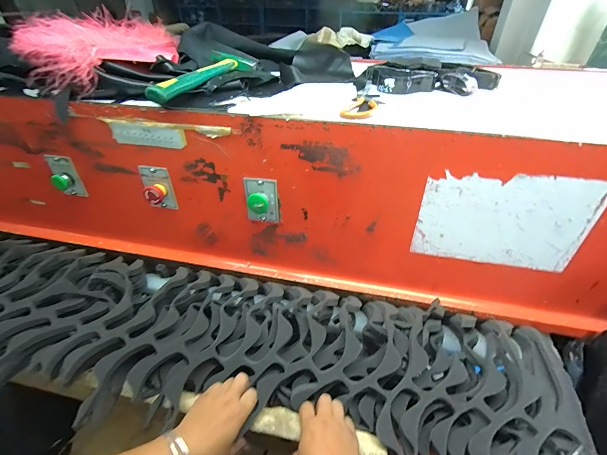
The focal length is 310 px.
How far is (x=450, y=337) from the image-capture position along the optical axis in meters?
0.615

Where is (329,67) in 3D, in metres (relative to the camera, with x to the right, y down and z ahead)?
(0.064, -0.397, 0.762)

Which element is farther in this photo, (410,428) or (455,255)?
(455,255)

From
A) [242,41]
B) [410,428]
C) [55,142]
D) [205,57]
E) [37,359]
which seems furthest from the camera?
[242,41]

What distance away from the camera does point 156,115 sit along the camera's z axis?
1.717 feet

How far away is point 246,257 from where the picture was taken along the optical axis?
0.674 metres

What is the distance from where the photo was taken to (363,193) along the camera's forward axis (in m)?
0.520

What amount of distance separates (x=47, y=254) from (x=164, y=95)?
477mm

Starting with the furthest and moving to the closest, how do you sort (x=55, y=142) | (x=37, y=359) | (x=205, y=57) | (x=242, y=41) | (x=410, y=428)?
(x=242, y=41) → (x=205, y=57) → (x=55, y=142) → (x=37, y=359) → (x=410, y=428)

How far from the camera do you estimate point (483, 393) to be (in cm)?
47.4

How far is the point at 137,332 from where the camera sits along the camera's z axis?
1.768 ft

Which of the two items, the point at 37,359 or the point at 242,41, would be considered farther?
the point at 242,41

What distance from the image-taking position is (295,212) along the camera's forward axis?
57.6 cm

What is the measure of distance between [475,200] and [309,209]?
272mm

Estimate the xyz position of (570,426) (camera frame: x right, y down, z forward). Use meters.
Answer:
(0.367, 0.273, 0.426)

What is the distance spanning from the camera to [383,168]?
0.486m

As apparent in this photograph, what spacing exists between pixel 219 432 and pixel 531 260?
55.3cm

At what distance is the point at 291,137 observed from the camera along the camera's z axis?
19.37 inches

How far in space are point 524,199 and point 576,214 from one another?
78 millimetres

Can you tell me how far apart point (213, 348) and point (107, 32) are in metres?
0.609

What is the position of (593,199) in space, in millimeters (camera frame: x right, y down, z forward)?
(413, -41, 438)

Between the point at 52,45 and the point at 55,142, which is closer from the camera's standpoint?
the point at 52,45

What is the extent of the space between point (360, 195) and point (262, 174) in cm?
17.2
